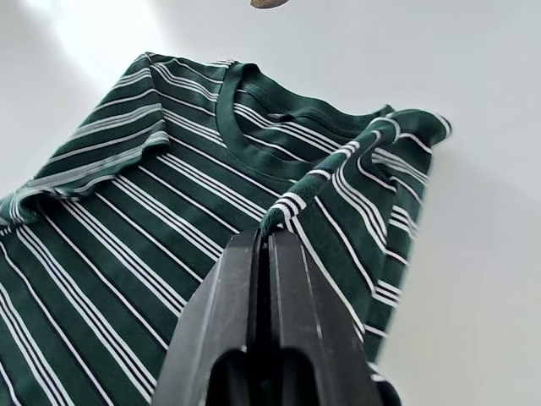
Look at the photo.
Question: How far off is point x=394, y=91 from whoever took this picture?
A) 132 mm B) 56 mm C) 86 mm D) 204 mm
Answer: D)

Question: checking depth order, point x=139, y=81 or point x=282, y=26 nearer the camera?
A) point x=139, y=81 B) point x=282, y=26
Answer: A)

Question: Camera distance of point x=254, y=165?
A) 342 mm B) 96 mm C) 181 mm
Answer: C)

